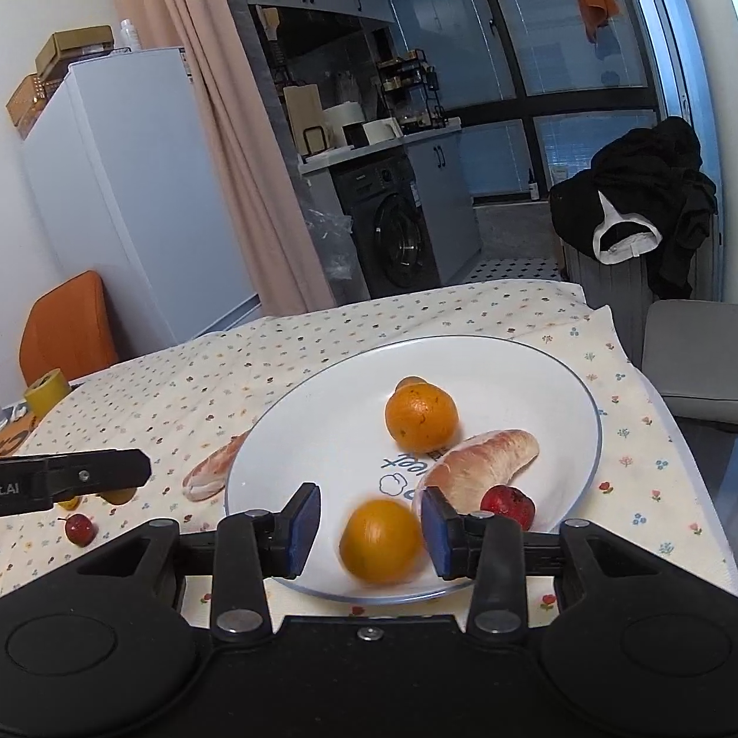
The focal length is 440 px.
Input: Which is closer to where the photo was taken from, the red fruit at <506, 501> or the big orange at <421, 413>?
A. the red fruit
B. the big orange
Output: A
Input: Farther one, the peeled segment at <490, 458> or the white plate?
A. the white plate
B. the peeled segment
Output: A
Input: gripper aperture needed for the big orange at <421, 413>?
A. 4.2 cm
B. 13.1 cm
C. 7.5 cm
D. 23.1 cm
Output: A
